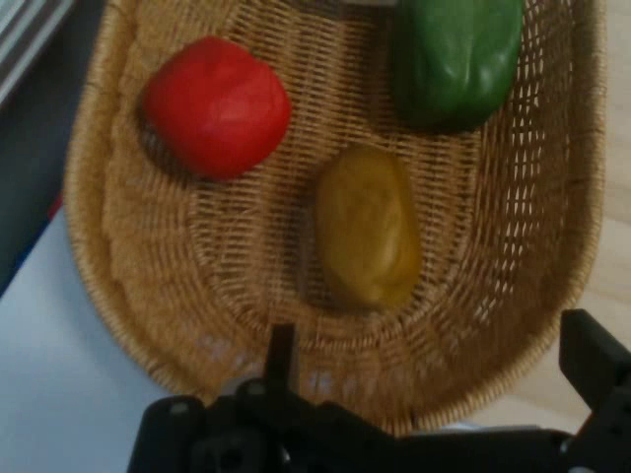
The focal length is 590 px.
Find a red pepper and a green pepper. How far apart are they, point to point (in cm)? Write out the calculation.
Red pepper: at (215, 102), depth ≈ 31.0 cm
Green pepper: at (455, 46), depth ≈ 32.1 cm
Difference across the image ≈ 13.0 cm
Depth difference = 32.1 − 31.0 = 1.1 cm
Distance = √(difference across the image² + depth difference²) = √(13.0² + 1.1²) = 13.0 cm
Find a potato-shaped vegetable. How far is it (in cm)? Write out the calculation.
Position in the image: (367, 229)
Edges: (357, 146), (375, 307)
Span in pixels = √((375 − 357)² + (307 − 146)²) = 162 px
Real span ≈ 9.0 cm
Depth = focal length × real span / span in pixels = 590 × 9.0 / 162 = 32.8 cm
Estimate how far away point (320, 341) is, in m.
0.34
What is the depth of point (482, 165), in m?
0.37
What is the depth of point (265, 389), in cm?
12.6
